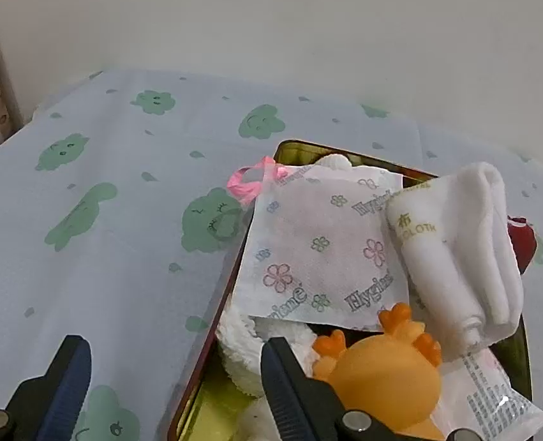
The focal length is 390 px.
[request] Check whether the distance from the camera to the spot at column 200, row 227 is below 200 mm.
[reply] no
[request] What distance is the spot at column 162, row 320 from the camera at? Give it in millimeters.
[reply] I'd estimate 224 mm.
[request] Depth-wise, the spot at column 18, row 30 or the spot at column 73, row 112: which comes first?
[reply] The spot at column 73, row 112 is the nearer one.
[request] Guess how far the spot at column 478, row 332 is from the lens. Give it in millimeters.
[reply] Somewhere near 153 mm.
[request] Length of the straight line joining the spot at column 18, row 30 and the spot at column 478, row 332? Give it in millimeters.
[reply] Approximately 695 mm.
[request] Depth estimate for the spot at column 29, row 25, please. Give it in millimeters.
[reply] 481 mm or so.
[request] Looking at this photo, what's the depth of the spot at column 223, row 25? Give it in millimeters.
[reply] About 437 mm.
